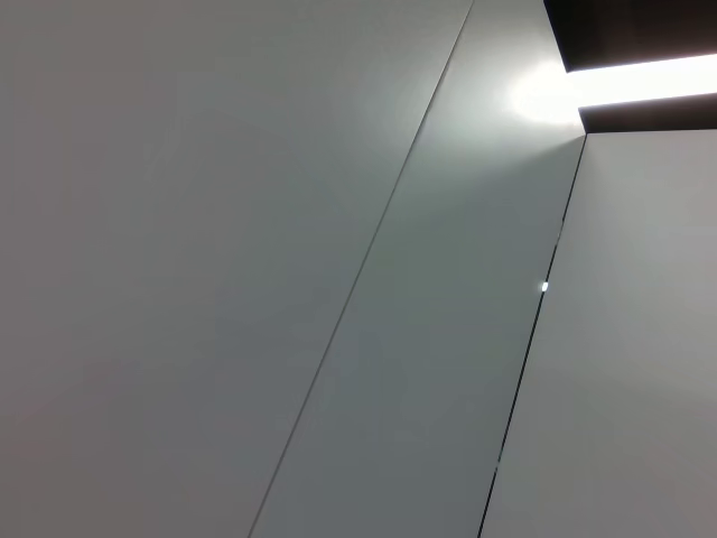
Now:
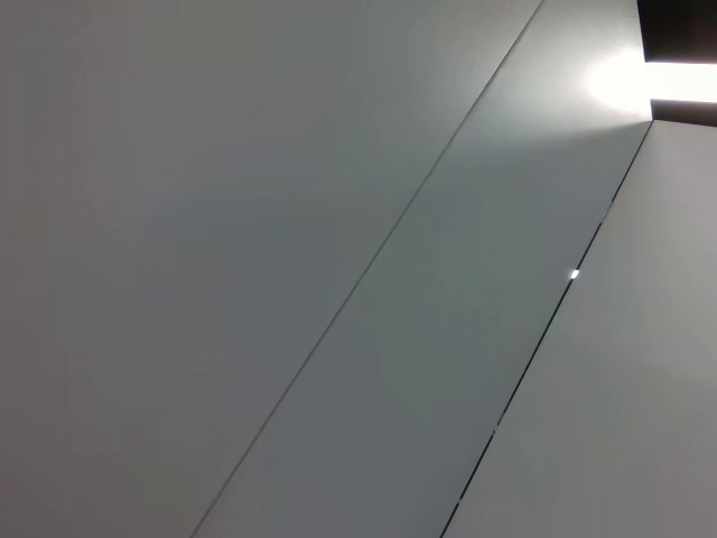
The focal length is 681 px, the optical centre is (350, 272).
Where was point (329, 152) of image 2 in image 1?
[264, 236]
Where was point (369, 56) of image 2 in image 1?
[288, 127]
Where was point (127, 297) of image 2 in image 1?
[53, 452]
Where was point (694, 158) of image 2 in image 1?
[634, 166]
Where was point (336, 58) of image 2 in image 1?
[253, 136]
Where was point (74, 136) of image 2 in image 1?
out of view
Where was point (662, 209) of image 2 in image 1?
[614, 221]
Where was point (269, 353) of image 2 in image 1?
[233, 470]
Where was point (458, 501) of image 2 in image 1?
out of view
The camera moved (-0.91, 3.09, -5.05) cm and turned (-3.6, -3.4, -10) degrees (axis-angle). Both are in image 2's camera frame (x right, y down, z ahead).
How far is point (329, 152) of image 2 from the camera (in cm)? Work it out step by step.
Match in image 1: (264, 236)
Lens distortion: small
With the camera's turn undone = (264, 236) rotated by (3.6, 3.4, 10) degrees = (315, 182)
Parallax in y = 182 - 152 = 30 px
Pixels from centre = 182 - 272 = -90 px
Depth = (focal length * move down - pixels from centre * move ahead) / parallax = (681 * 3.09 - (-90) * (-5.05)) / 30 = (2104.29 - 454.5) / 30 = 1649.79 / 30 = 55.0 cm
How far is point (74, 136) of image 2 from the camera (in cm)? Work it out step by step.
Match in image 1: out of view, so can't triangulate
Depth ≈ 39.8 cm
